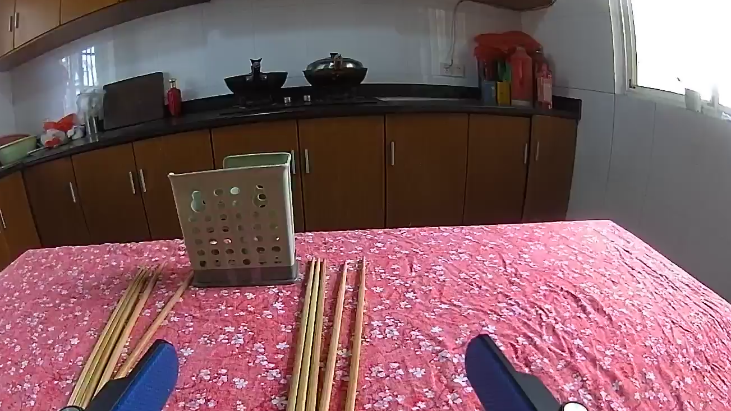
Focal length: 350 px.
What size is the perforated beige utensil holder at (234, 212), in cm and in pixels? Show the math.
Physical span: about 15.4 cm
Edge pixels: (229, 156), (237, 285)
Span in the image = sqrt((237 - 229)^2 + (285 - 156)^2) = 129 px
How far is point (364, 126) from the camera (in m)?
1.426
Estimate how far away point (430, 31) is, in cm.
174.7
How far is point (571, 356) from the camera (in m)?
0.247
